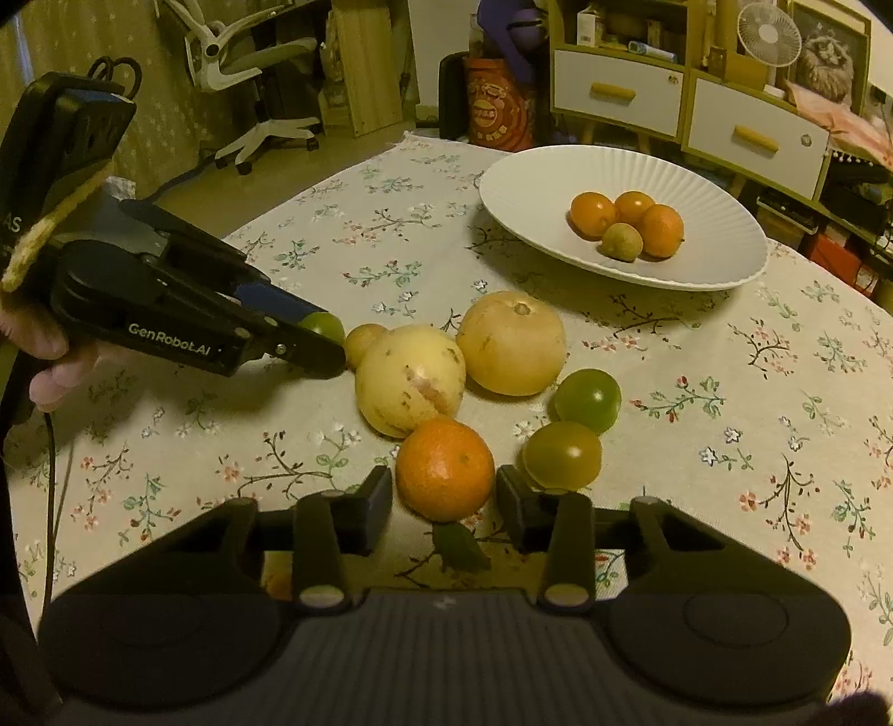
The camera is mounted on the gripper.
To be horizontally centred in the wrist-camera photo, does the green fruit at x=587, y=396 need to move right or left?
left
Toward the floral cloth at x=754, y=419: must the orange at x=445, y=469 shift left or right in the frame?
right
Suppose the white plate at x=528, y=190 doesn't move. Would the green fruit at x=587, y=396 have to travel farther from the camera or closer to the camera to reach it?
farther
